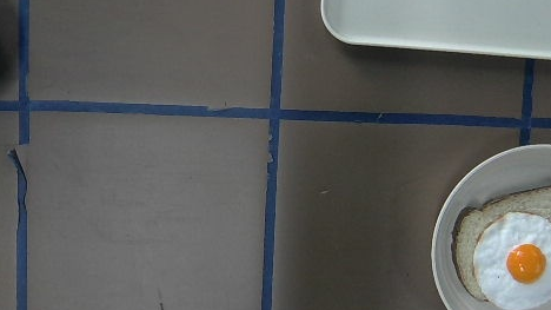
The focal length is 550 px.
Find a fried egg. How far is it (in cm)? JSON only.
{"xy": [523, 254], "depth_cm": 49.7}
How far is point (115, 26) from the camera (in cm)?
51.7
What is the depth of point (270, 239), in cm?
53.1
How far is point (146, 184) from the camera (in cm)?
52.7
